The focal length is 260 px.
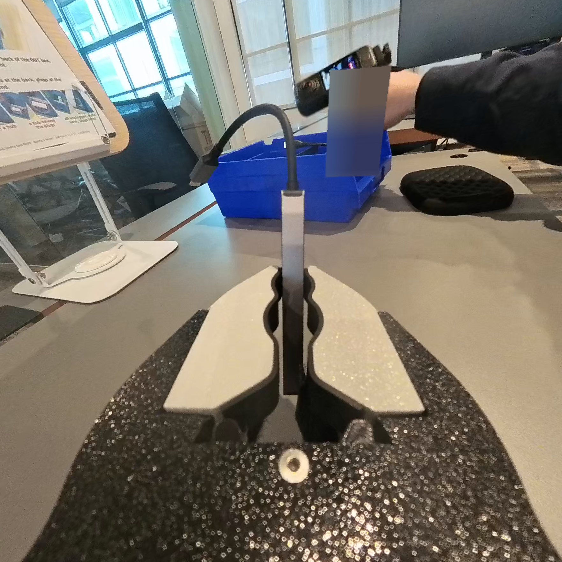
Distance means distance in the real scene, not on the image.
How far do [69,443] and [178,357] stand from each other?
0.605 feet

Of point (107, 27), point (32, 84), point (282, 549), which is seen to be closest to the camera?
point (282, 549)

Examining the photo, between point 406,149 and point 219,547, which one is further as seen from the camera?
point 406,149

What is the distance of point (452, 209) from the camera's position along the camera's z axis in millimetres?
349

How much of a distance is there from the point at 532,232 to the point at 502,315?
0.16 meters

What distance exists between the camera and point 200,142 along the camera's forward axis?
155.16 inches

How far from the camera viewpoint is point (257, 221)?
476mm

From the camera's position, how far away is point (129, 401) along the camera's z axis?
66mm

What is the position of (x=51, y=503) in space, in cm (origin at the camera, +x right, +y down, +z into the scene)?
(-13.5, 13.2, 15.6)

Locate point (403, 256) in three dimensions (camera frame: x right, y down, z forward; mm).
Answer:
(144, -28, 295)

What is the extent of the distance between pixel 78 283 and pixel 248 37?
461.4 centimetres

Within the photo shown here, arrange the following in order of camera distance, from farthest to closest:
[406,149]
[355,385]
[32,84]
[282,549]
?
[406,149]
[32,84]
[355,385]
[282,549]

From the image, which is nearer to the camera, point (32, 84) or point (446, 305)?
point (446, 305)

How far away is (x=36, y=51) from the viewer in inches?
14.58

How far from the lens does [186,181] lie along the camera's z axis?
1.32 m

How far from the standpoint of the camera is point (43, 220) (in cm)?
285.9

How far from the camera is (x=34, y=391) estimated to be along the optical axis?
0.23 meters

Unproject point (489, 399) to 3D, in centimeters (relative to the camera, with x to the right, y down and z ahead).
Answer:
(13.0, 7.3, 15.2)

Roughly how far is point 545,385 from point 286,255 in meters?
0.18

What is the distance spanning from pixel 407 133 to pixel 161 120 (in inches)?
45.34

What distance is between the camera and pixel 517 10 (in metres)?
1.72

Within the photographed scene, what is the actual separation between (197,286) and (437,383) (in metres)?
0.30

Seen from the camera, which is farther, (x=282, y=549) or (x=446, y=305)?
(x=446, y=305)
